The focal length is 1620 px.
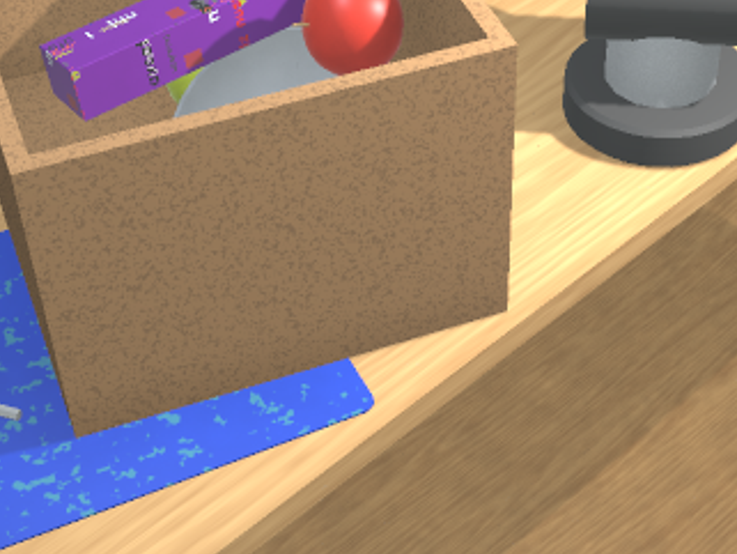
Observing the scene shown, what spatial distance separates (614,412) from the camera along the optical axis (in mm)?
2283

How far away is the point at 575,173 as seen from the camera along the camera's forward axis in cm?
120.4

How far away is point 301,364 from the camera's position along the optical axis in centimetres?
106.3

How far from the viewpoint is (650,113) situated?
3.924ft

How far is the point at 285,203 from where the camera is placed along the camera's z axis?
96.5 centimetres

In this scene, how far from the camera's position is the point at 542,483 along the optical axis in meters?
2.196

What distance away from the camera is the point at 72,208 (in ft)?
2.986
